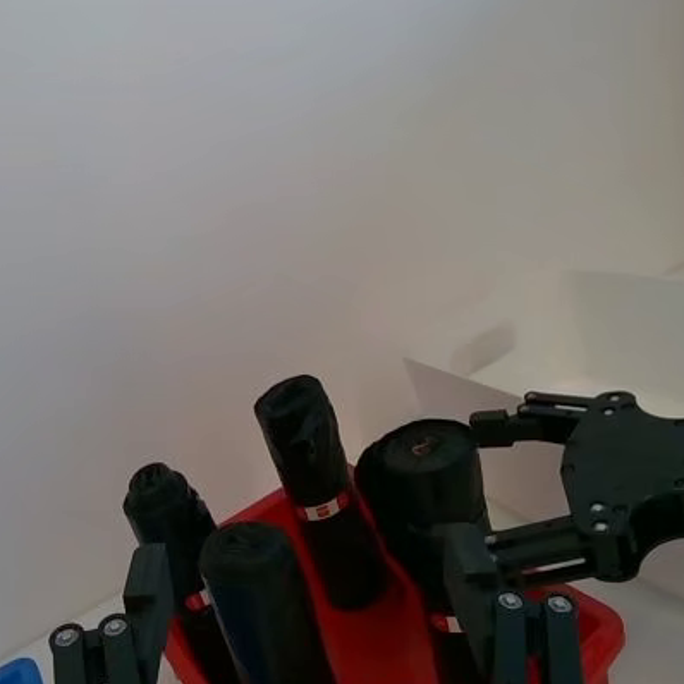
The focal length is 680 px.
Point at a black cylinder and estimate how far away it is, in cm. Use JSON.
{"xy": [298, 420], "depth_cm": 38.9}
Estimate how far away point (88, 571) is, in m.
0.52
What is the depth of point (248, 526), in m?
0.29
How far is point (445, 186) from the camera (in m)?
0.62
